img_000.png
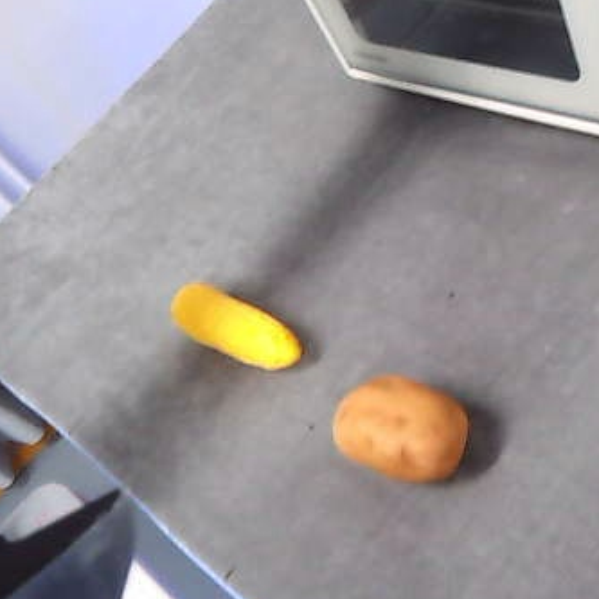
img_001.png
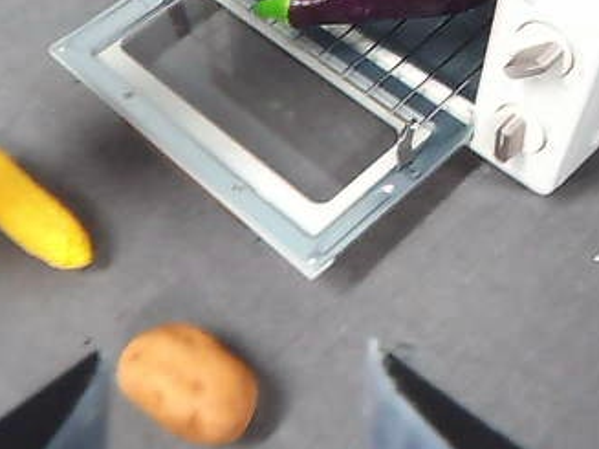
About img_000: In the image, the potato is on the right.
